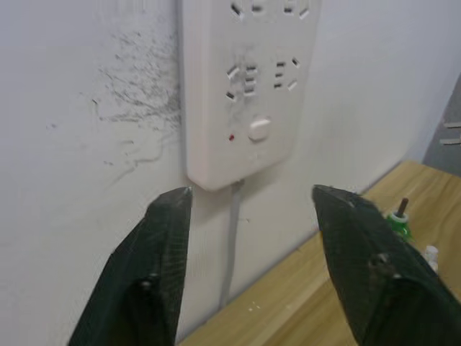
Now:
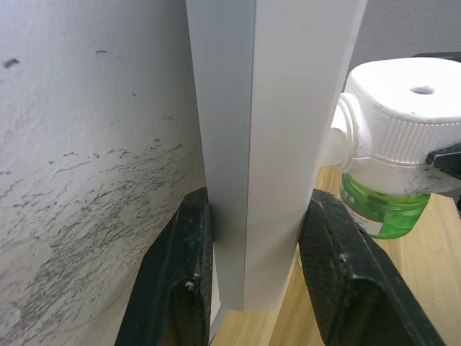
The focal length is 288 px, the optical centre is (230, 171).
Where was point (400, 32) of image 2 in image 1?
out of view
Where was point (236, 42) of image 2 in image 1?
out of view
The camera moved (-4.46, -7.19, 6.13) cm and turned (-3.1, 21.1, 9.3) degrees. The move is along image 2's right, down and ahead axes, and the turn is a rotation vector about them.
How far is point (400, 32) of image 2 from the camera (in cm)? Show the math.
In image 1: out of view, so can't triangulate
Depth by eye ≈ 61.7 cm
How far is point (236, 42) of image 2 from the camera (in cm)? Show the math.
In image 1: out of view, so can't triangulate
Depth by eye ≈ 5.3 cm
